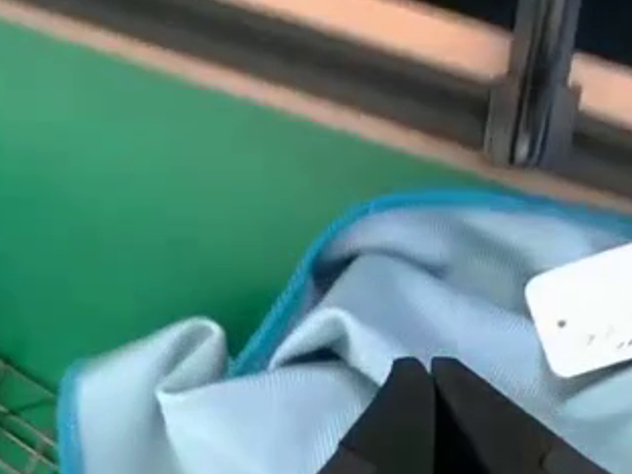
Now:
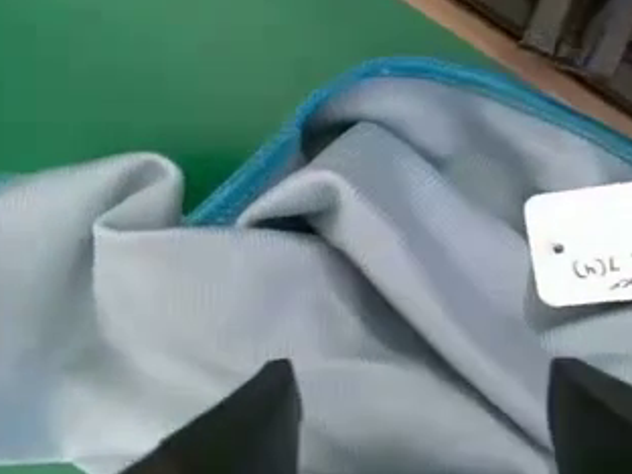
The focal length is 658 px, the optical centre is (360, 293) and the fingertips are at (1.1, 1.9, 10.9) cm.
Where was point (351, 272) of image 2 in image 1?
[371, 387]
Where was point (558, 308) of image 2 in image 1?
[570, 378]
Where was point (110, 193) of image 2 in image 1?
[166, 360]
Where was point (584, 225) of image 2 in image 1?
[581, 297]
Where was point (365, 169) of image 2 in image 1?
[370, 295]
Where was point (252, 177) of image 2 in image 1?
[276, 324]
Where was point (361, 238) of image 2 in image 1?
[371, 358]
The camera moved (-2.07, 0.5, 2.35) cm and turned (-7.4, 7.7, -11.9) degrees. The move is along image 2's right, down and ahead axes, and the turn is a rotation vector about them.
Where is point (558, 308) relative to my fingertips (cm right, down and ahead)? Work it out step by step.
Same point in image 1: (570, 378)
Lens distortion: small
Without the rotation = (570, 378) rotated by (7.4, -7.7, 11.9) degrees = (462, 322)
Parallax in x = 462 - 558 = -96 px
Pixels from centre = 462 - 360 = 102 px
Depth = (focal length * move right - pixels from centre * move ahead) / parallax = (658 * (-2.07) - 102 * 2.35) / (-96) = (-1362.06 - 239.7) / (-96) = -1601.76 / (-96) = 16.7 cm
Right of the camera = (x - centre x) * depth / focal length = (558 - 360) * 16.7 / 658 = 5.0 cm
Down from the camera = (y - centre y) * depth / focal length = (308 - 293) * 16.7 / 658 = 0.4 cm
From the fingertips = (right, down, depth) - fingertips = (5.0, 0.4, 16.7) - (1.1, 1.9, 10.9) = (3.9, -1.5, 5.8) cm
Would the fingertips close on that exact spot? no
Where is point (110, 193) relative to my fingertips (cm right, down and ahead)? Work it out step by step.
Same point in image 1: (166, 360)
Lens distortion: small
Without the rotation = (166, 360) rotated by (7.4, -7.7, 11.9) degrees = (65, 224)
Parallax in x = 65 - 110 = -45 px
Pixels from centre = 65 - 360 = -295 px
Depth = (focal length * move right - pixels from centre * move ahead) / parallax = (658 * (-2.07) - (-295) * 2.35) / (-45) = (-1362.06 - (-693.25)) / (-45) = -668.81 / (-45) = 14.9 cm
Right of the camera = (x - centre x) * depth / focal length = (110 - 360) * 14.9 / 658 = -5.7 cm
Down from the camera = (y - centre y) * depth / focal length = (193 - 293) * 14.9 / 658 = -2.3 cm
From the fingertips = (right, down, depth) - fingertips = (-5.7, -2.3, 14.9) - (1.1, 1.9, 10.9) = (-6.8, -4.2, 4.0) cm
Would the fingertips close on that exact spot? no
